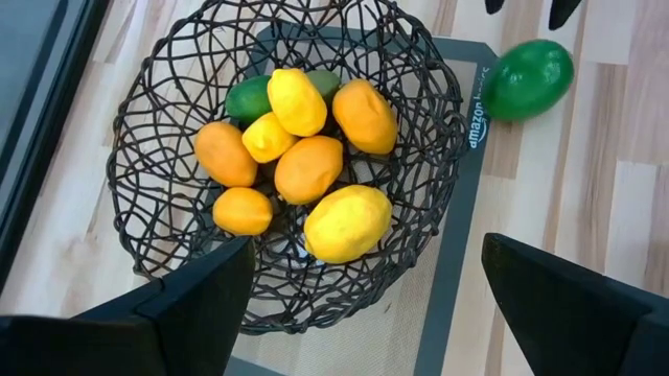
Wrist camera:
Input: If fog creeps into the image from the top edge, which of the yellow lemon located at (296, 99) or the orange fruit located at (226, 161) is swallowed first?
Output: the yellow lemon
Input: If the yellow fruit located at (347, 225) slid into the orange fruit located at (226, 161), which way would the orange fruit located at (226, 161) get knocked from the camera's view, right or left?
Output: left
Input: If the camera image were accidentally flipped horizontally twice, which side of the gripper would the yellow lemon be on, left or right?
Output: left
Input: If the wrist camera rolled 180 degrees about its lens axis, on which side of the yellow fruit located at (347, 225) would the orange fruit located at (226, 161) appear, right or left?
Output: right
